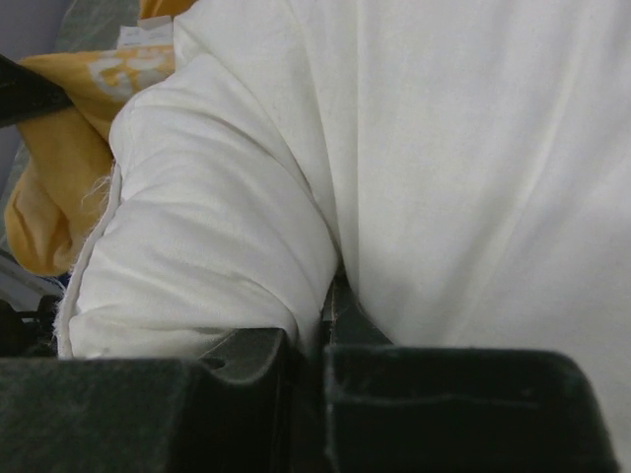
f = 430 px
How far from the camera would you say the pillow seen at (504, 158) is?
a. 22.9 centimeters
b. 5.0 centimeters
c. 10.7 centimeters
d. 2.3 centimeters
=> c
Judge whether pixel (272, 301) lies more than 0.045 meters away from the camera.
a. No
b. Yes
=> b
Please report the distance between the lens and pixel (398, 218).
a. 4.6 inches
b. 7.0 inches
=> a
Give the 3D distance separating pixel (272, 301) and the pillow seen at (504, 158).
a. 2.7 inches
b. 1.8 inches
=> a
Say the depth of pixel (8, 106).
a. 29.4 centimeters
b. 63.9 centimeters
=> a
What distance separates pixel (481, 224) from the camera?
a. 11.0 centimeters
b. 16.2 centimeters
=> a
